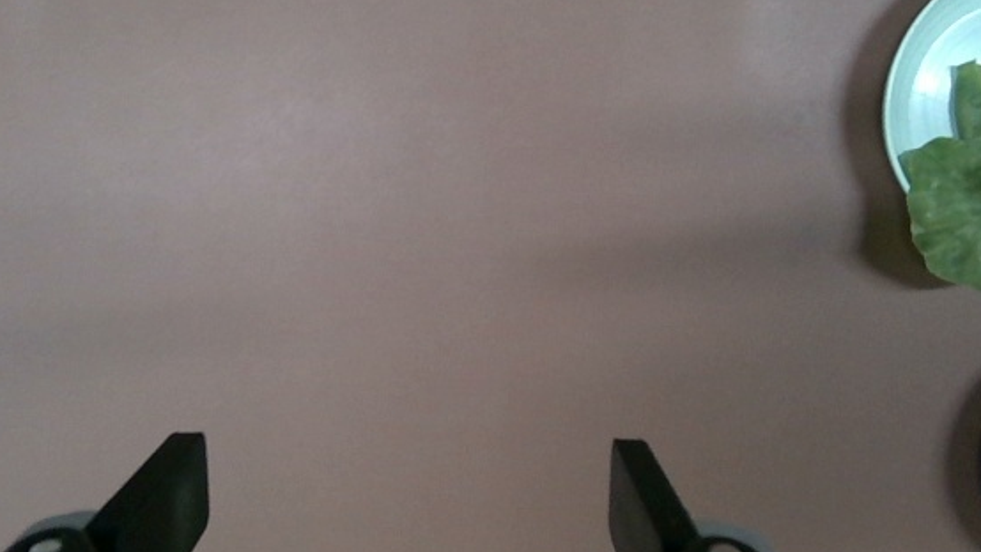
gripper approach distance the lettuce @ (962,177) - 28.3 centimetres
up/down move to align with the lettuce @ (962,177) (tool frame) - up by 6.0 centimetres
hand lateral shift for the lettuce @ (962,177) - right by 33.9 centimetres
